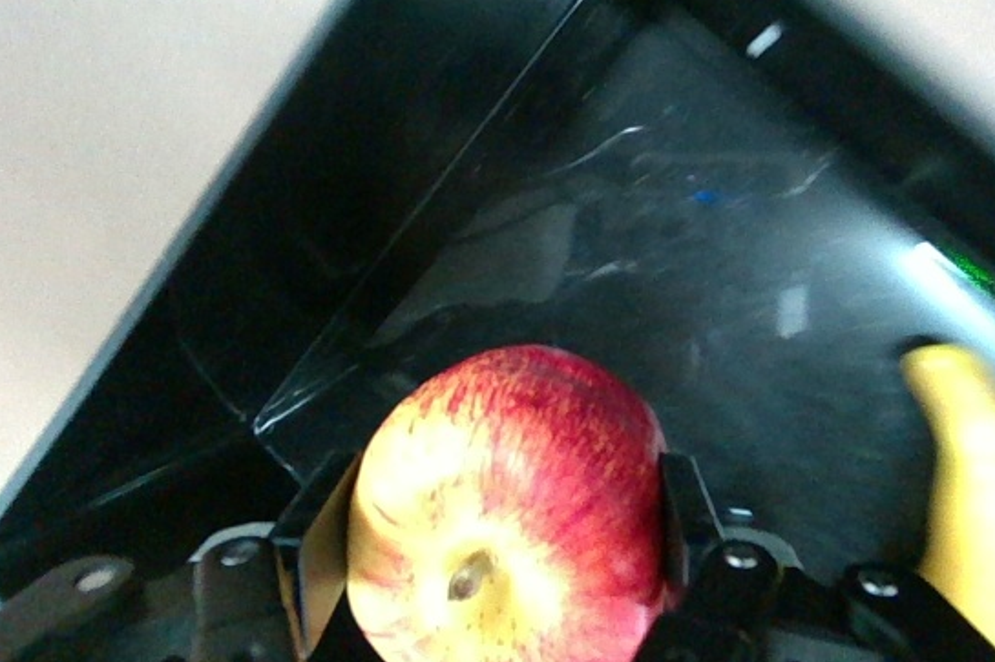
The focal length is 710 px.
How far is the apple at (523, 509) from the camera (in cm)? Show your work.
Real span ≈ 6.1 cm
Edge pixels: (351, 509), (661, 509)
Span in the image = 661 − 351 = 310 px
Distance = focal length × real span ÷ span in the image = 710 × 6.1 ÷ 310 = 14.0 cm
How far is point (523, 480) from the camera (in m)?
0.132
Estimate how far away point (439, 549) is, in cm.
13.2
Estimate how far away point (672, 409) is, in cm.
23.3
